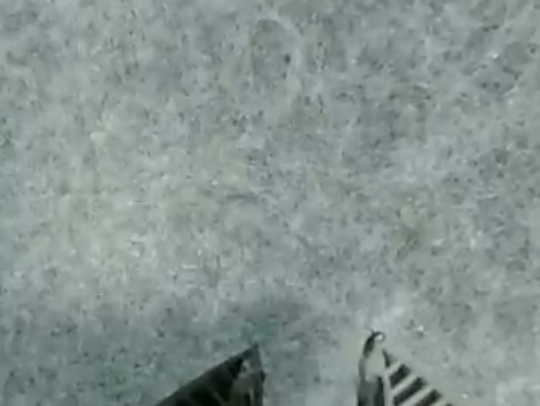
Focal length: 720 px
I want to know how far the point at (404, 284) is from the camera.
About 14.4 cm from the camera.

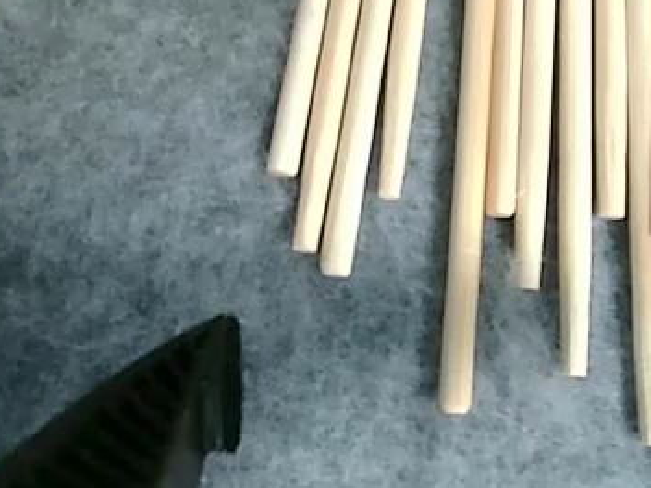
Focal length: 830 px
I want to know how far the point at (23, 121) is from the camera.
About 14.5 cm from the camera.

